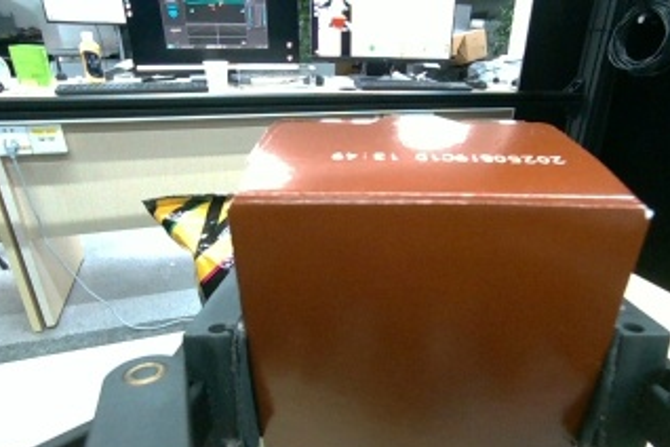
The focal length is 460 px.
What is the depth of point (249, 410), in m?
0.08
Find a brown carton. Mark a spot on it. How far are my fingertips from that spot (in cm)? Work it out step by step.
Where the fingertips would meet: at (405, 283), depth: about 11.4 cm
Brown carton: at (426, 317), depth: about 6.9 cm
Forward = object depth - fingertip depth = 6.9 - 11.4 = -4.5 cm
Right of the fingertips: about -0.1 cm
Down from the fingertips: about 0.2 cm
Total distance = sqrt(forward^2 + right^2 + down^2) = sqrt((-4.5)^2 + (-0.1)^2 + 0.2^2) = 4.5 cm
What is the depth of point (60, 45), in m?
3.79
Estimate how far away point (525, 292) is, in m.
0.07
